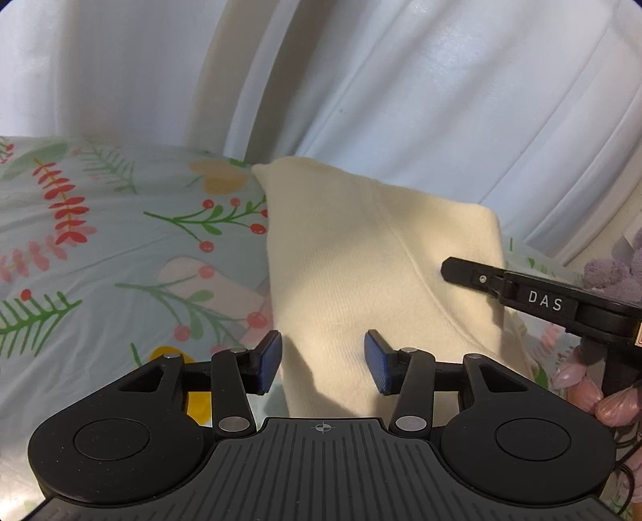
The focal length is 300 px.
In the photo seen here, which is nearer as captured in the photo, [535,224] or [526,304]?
[526,304]

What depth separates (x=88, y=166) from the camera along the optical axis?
21.8cm

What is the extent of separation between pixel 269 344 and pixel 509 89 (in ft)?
1.433

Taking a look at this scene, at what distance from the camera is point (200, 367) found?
8.9 cm

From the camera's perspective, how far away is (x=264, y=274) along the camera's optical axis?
23.0cm

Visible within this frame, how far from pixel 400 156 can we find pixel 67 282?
410 millimetres

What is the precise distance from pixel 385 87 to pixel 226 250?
259 mm

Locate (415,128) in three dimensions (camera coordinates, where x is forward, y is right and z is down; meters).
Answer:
(0.357, 0.124, -0.181)

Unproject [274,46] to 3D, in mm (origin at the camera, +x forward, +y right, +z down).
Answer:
(249, -49, -227)

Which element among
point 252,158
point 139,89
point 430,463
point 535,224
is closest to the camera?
point 430,463

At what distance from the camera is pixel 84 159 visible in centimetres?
22.0

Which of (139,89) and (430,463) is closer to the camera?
(430,463)

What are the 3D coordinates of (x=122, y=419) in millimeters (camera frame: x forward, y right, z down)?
(53, -48, 37)

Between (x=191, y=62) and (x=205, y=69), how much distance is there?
0.69 inches

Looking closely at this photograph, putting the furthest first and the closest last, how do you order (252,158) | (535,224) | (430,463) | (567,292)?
(535,224)
(252,158)
(567,292)
(430,463)

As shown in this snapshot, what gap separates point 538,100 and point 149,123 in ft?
1.736

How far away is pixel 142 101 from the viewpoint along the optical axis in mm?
250

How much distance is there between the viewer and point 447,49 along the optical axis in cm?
26.3

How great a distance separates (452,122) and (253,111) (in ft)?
0.859

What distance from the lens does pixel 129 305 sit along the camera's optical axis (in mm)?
168

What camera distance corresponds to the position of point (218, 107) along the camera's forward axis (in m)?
0.289

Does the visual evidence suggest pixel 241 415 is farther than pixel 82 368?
No

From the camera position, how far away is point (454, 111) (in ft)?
1.107
